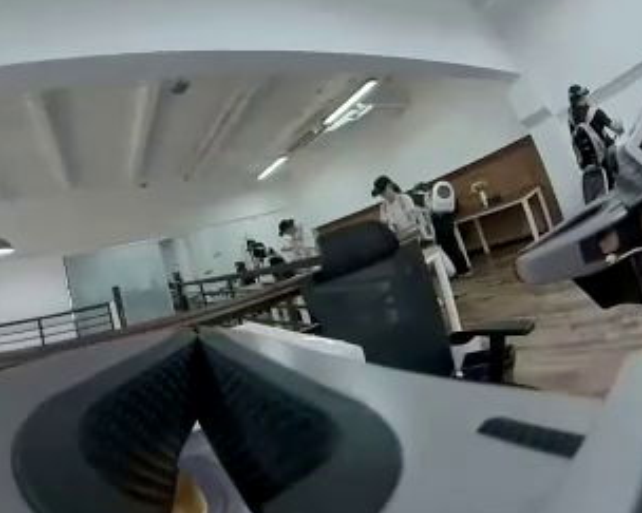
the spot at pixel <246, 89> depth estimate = 393 centimetres
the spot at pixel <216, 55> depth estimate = 134 centimetres
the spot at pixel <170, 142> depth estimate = 475 centimetres
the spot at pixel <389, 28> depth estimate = 224 centimetres
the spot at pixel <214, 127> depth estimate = 474 centimetres
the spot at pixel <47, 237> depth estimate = 422 centimetres
